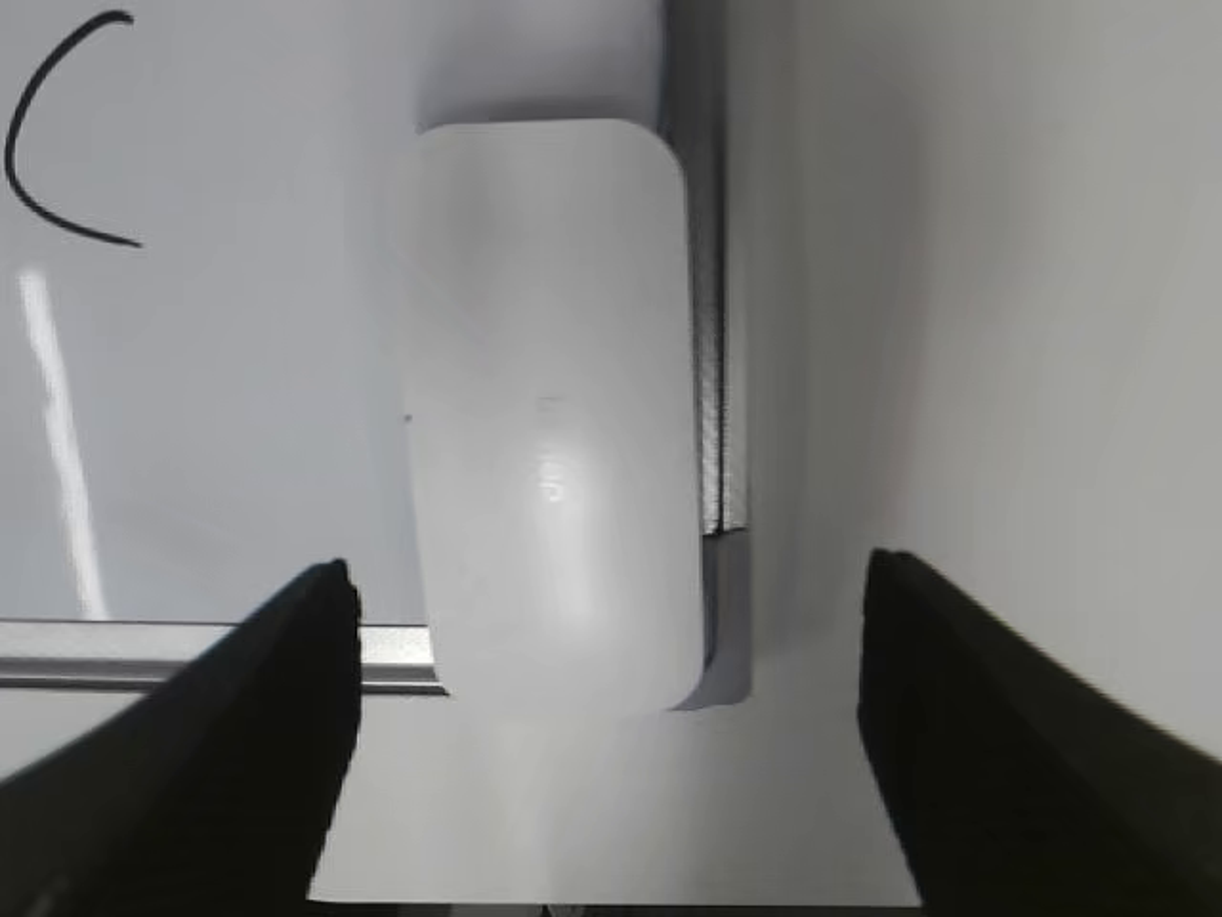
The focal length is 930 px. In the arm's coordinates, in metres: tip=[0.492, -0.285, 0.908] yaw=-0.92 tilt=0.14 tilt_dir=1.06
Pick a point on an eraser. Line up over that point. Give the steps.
Eraser: at (545, 411)
Where the gripper would land: (622, 416)
Offset right in the image ≈ -0.017 m
Offset up in the image ≈ 0.001 m
Image right, in the arm's axes = (cos(yaw), sin(yaw)) = (cos(-0.92), sin(-0.92)) = (0.606, -0.796)
Image up, in the arm's axes = (-sin(yaw), cos(yaw)) = (0.796, 0.606)
Move = offset right * image right + offset up * image up = -0.017 * (0.606, -0.796) + 0.001 * (0.796, 0.606) = (-0.010, 0.014) m
Target = tip + move = (0.492, -0.285) + (-0.010, 0.014) = (0.482, -0.271) m
Length of the move = sqrt((-0.010)^2 + 0.014^2) = 0.017 m
Lined up to begin with (within 0.02 m)? 0.017 < 0.02, so yes
